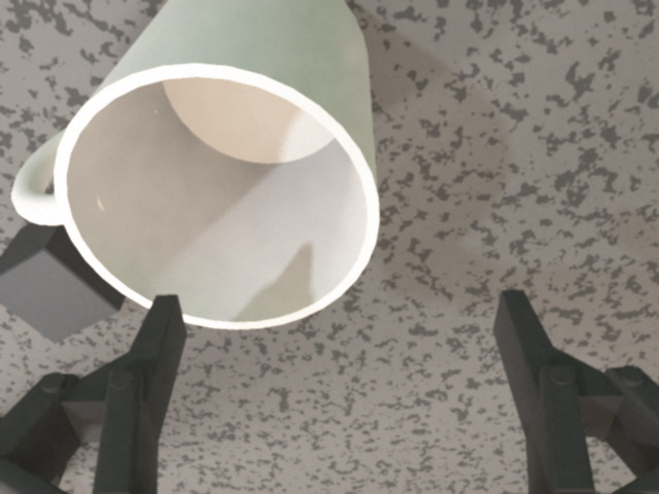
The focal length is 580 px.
If I'm looking through this camera, how far away is point [422, 359]? Tell me briefly.
Answer: It's about 0.360 m away.
Camera distance of the mug at [222, 163]? Tell me briefly.
Answer: About 0.261 m from the camera.
does the block at [54, 283] sit further than 0.1 m away from the lens
Return a boolean.
Answer: true
Tell me how far into the scene point [76, 273] sits, measured from the camera. Tell me briefly.
Answer: It's about 0.262 m away.
Need the farther of point [588, 49] and point [234, 394] from the camera. Tell me briefly.
Answer: Point [234, 394], I'd say.
